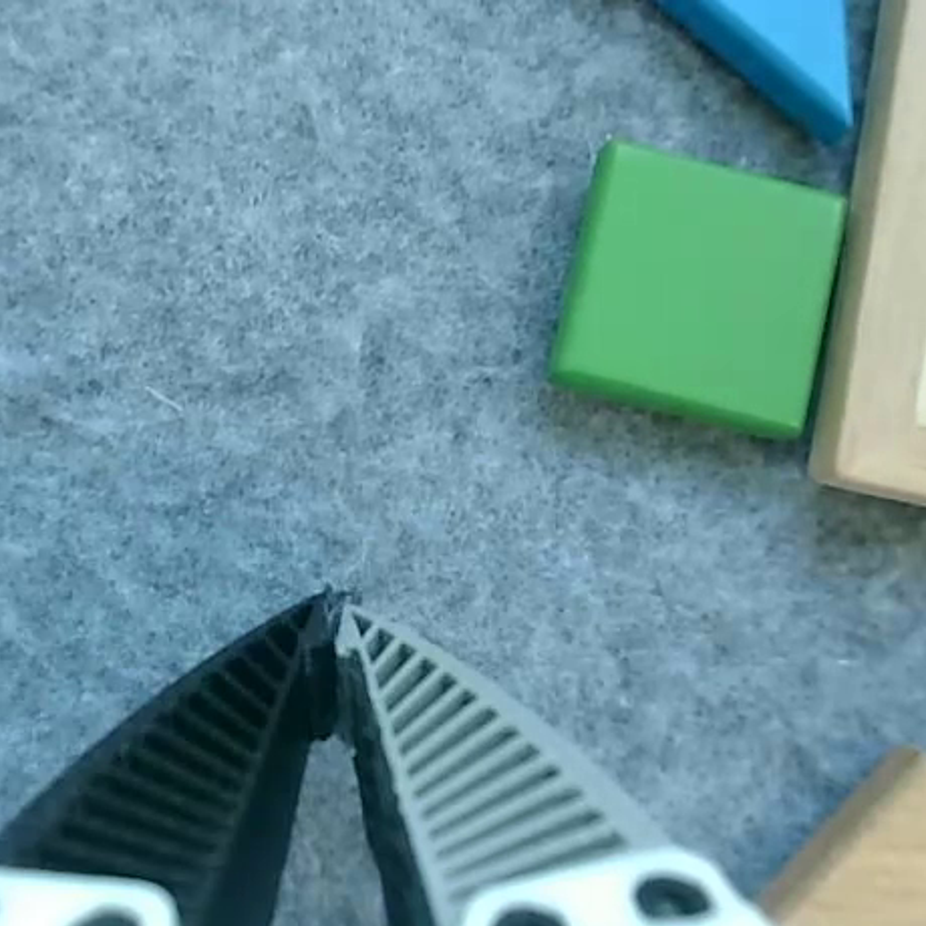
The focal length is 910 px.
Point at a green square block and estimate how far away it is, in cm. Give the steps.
Pixel: (703, 272)
Opposite edges: (574, 260), (825, 320)
Size in pixels = √((825 - 574)² + (320 - 260)²) = 258 px
True size ≈ 3.5 cm
Distance from the camera = focal length × true size / size in pixels = 910 × 3.5 / 258 = 12.3 cm
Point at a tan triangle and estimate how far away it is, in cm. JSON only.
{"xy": [912, 864], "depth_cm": 12.0}
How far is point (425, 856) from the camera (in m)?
0.080
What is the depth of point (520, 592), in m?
0.132
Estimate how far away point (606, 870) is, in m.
0.073
